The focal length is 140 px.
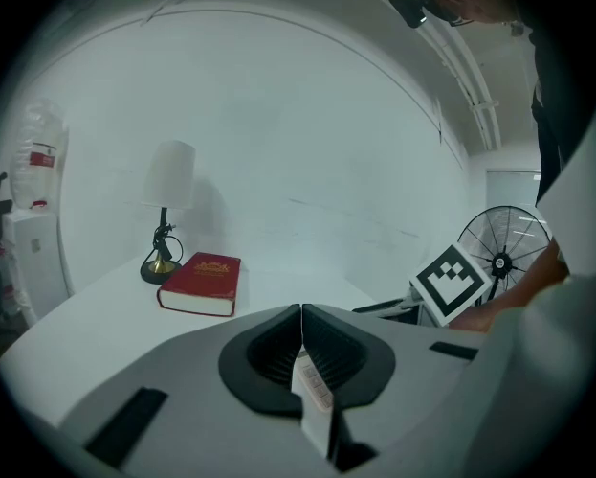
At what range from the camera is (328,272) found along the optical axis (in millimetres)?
672

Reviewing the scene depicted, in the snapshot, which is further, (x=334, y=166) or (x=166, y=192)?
(x=334, y=166)

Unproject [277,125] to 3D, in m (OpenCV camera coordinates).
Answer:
(-0.078, -0.448, 0.475)

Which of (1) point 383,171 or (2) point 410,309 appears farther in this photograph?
(1) point 383,171

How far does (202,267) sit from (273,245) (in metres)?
0.267

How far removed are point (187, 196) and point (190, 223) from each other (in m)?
0.158

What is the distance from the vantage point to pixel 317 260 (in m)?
0.638

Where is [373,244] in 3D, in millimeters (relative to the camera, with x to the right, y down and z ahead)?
(415, 32, 742)

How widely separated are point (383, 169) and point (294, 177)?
20.72 inches

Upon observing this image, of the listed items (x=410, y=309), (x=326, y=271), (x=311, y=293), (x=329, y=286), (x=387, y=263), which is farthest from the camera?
(x=387, y=263)

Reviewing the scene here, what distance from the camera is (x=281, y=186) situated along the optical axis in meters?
0.529

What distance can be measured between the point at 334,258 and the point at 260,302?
40.9 centimetres

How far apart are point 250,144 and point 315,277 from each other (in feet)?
1.970

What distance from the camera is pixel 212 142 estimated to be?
0.412 meters

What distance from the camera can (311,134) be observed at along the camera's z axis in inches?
20.74

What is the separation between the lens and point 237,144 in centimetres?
44.4

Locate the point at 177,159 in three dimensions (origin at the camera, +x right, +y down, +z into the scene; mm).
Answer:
(-302, -199, 270)

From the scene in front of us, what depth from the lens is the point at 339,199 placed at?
0.621 metres

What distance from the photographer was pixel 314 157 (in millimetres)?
550

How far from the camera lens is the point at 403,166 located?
2.420ft

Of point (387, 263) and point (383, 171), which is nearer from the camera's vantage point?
point (383, 171)

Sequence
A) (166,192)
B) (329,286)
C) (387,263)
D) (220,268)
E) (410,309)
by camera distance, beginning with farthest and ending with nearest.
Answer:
(387,263)
(329,286)
(220,268)
(166,192)
(410,309)

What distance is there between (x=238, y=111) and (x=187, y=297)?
0.629 meters
